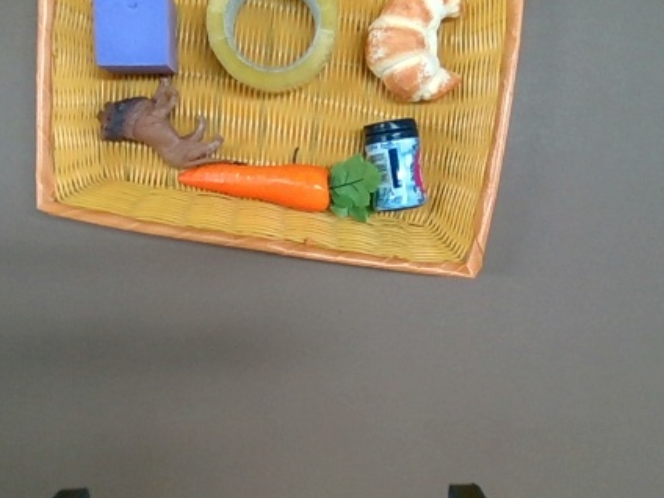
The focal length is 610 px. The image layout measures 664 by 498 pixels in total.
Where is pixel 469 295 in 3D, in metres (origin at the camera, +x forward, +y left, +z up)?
(0.602, -0.135, -0.046)

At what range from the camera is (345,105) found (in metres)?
0.576

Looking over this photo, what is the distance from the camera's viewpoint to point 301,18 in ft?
1.854

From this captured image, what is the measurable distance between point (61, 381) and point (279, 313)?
9.15 inches

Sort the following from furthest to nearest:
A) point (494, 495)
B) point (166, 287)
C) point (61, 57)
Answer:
point (494, 495), point (166, 287), point (61, 57)

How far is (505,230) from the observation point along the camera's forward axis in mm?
595

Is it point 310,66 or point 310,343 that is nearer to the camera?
point 310,66

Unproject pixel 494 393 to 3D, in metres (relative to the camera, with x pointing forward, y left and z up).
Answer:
(0.616, -0.165, -0.148)

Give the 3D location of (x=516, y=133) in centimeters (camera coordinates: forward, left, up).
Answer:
(58.4, -17.4, 10.8)

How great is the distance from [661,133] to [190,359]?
506 millimetres

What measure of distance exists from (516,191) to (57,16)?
1.426 ft

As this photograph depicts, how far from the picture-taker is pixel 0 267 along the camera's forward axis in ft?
1.909

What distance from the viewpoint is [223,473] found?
2.023 ft

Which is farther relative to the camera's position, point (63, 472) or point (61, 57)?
point (63, 472)

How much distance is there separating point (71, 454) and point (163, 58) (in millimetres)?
407

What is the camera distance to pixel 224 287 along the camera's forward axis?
0.592 meters

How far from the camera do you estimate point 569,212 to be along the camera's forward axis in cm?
59.5

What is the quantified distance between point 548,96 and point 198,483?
519mm

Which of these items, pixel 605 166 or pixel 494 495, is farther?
pixel 494 495

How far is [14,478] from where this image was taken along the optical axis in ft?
1.999

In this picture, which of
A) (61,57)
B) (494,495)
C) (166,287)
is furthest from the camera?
(494,495)

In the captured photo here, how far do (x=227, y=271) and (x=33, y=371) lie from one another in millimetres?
224

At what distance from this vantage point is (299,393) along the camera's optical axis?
0.609 meters
